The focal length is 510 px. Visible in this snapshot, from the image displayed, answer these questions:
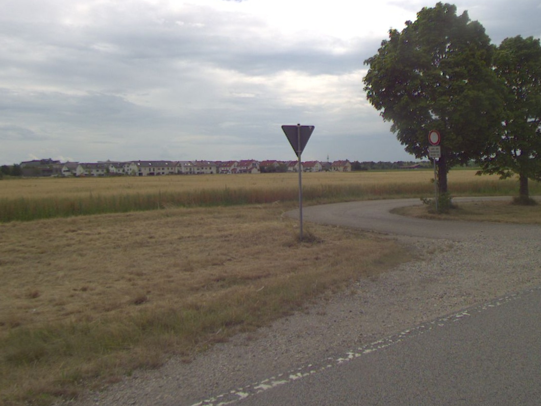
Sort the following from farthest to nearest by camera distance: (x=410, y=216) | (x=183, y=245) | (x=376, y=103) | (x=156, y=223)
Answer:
(x=376, y=103) > (x=410, y=216) > (x=156, y=223) > (x=183, y=245)

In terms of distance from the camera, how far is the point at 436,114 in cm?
2371

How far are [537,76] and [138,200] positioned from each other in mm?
19902

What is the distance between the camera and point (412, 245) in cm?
1152

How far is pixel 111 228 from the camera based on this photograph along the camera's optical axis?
48.4 feet

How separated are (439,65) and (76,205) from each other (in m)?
15.9

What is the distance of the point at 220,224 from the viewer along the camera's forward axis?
16093 millimetres

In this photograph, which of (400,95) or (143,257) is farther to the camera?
(400,95)

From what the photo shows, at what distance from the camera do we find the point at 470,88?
18897 mm

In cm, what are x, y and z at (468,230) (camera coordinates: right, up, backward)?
(540, -72, -1372)

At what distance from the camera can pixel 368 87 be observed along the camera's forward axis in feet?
68.6

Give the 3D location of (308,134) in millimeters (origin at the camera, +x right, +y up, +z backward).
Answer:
(915, 1565, -11968)

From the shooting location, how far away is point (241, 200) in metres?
26.6

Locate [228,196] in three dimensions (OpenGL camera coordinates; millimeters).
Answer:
(-2128, 320, -26269)

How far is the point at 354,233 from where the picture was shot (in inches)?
541

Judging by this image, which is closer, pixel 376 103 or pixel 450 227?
pixel 450 227

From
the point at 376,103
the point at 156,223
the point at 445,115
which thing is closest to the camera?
the point at 156,223

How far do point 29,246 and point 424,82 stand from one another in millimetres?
18384

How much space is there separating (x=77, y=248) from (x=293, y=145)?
209 inches

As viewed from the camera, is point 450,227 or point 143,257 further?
point 450,227

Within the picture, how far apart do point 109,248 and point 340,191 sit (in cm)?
2267

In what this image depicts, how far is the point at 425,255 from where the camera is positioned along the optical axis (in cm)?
1004

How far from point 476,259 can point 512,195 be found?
78.1ft
